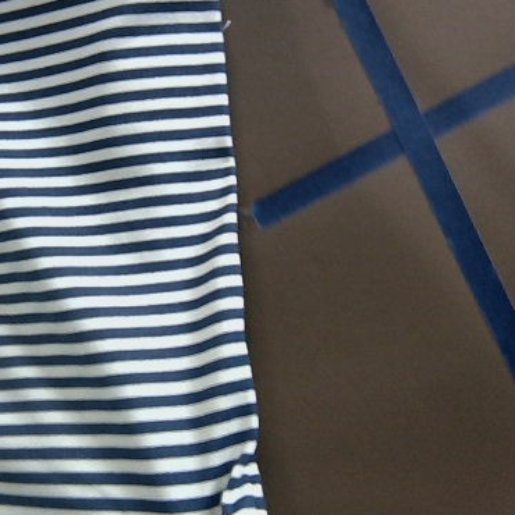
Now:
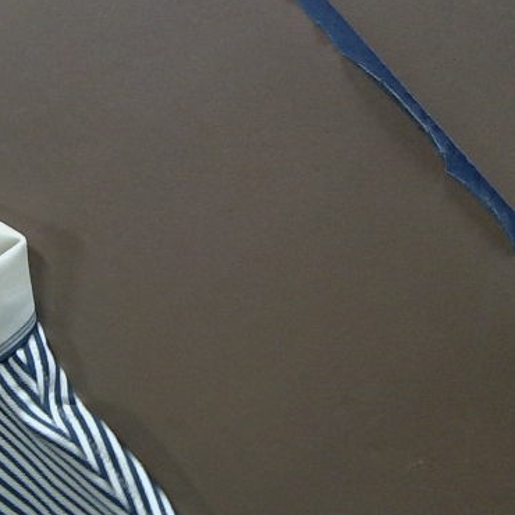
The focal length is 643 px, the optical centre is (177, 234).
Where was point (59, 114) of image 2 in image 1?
out of view
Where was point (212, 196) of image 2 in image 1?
out of view
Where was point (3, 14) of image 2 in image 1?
out of view
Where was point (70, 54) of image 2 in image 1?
out of view
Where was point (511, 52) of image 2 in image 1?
out of view
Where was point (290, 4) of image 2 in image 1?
out of view
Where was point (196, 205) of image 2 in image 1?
out of view
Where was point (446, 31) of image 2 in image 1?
out of view
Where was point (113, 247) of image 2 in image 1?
out of view
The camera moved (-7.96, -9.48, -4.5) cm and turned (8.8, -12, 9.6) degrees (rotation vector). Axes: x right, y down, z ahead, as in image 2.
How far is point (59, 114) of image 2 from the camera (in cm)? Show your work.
In image 1: out of view, so can't triangulate
Depth by eye ≈ 29.5 cm
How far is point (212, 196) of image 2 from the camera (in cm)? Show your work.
In image 1: out of view, so can't triangulate
Depth by eye ≈ 28.1 cm
